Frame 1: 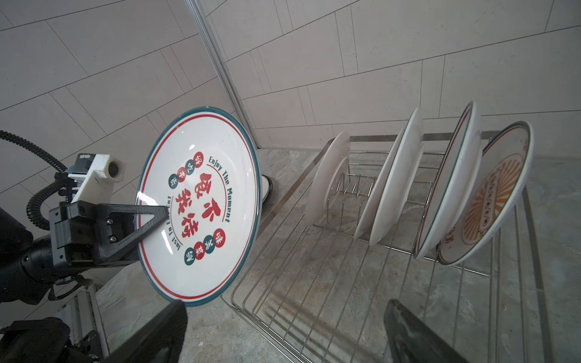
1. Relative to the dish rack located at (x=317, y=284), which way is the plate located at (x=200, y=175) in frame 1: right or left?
Left
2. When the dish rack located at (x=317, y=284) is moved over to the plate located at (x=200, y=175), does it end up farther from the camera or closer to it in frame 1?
Closer
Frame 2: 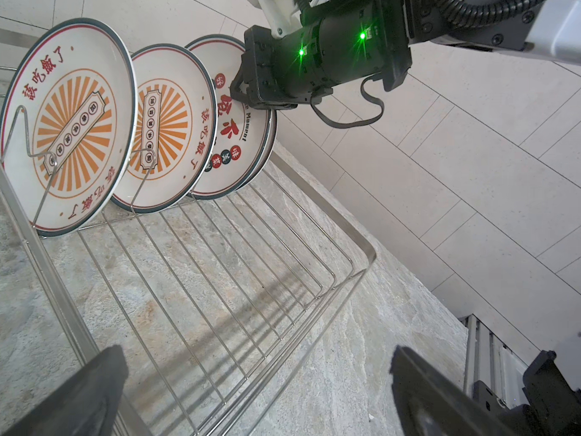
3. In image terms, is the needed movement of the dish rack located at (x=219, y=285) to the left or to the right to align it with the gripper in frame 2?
Right
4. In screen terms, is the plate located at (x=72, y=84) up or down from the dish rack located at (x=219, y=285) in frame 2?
Up
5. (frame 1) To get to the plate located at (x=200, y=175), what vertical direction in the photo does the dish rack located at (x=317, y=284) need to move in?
Up
